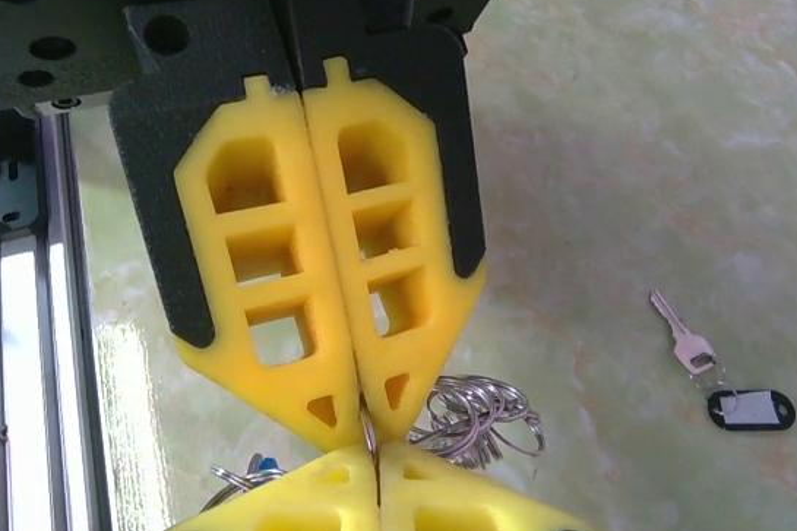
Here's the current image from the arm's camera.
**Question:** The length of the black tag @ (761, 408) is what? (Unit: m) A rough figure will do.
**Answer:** 0.05

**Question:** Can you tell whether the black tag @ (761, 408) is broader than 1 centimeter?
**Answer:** Yes.

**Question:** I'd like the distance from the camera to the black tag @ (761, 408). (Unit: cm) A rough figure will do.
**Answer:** 32

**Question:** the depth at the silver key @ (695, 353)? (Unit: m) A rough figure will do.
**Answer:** 0.33

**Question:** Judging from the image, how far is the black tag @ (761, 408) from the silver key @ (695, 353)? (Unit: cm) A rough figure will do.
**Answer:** 4

